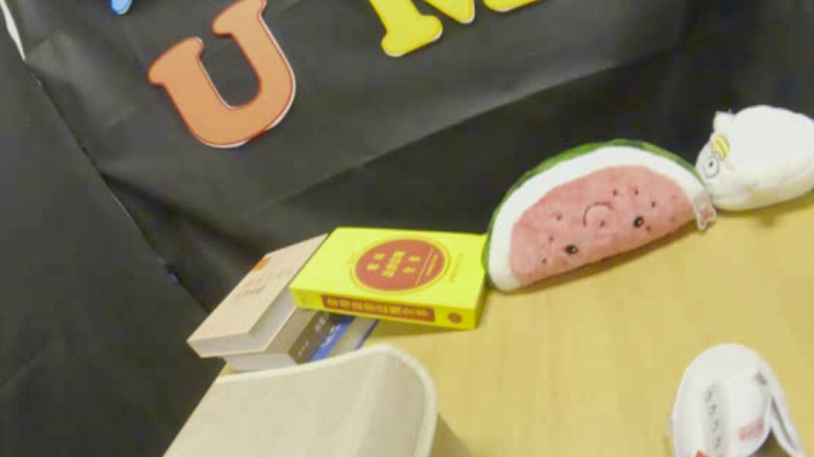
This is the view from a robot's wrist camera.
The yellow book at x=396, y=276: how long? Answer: ~26.9 cm
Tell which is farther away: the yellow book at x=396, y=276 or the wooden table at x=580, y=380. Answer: the yellow book
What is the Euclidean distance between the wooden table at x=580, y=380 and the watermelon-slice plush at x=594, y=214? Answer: ~22.9 cm
